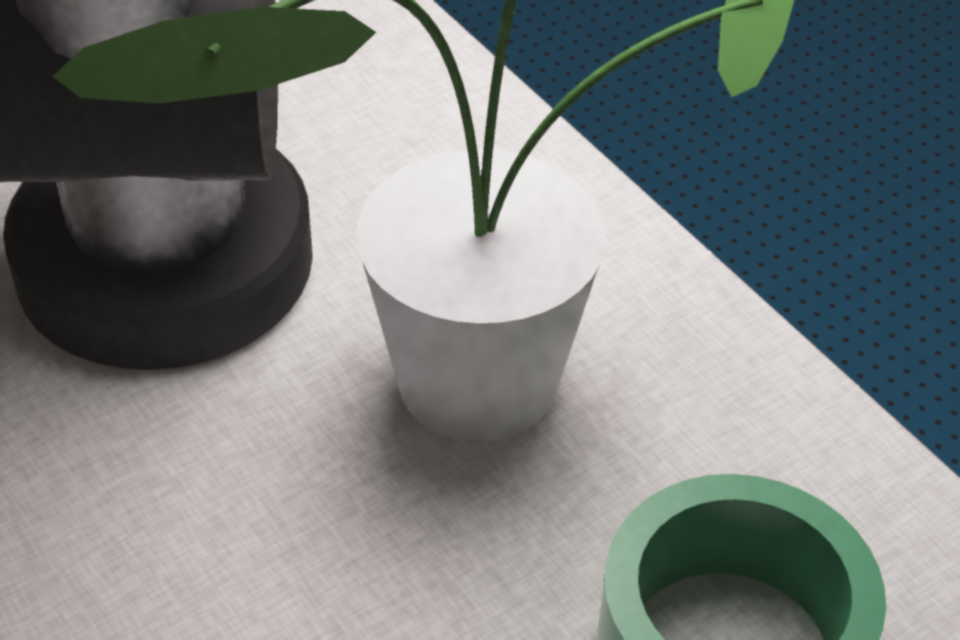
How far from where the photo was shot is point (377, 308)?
2.225ft

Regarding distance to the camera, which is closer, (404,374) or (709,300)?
(404,374)

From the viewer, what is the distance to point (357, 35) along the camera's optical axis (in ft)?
1.494

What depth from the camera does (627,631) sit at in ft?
1.954

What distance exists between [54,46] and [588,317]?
0.261m

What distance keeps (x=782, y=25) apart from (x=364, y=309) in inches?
9.07

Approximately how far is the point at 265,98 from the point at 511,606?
22.3cm

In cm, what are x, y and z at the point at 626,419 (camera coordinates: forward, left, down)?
(72.4, -6.2, 4.2)

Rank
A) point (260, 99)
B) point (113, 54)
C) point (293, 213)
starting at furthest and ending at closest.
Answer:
1. point (293, 213)
2. point (260, 99)
3. point (113, 54)

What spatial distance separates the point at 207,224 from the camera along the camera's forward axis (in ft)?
2.380

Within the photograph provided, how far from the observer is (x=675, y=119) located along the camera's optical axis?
1.980 meters

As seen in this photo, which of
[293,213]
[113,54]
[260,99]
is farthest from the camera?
[293,213]

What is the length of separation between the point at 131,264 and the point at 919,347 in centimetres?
117.6

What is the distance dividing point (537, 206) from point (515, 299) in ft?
0.172

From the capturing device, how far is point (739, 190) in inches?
74.75

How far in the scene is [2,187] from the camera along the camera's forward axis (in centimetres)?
81.6

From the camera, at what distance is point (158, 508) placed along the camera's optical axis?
2.258 feet

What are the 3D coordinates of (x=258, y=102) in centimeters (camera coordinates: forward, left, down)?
(65.5, 8.5, -8.3)

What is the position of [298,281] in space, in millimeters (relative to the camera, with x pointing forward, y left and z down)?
(757, 80, -17)

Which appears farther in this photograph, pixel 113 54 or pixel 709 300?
pixel 709 300

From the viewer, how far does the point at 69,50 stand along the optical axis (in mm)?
640

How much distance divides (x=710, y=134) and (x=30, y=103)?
4.558 feet
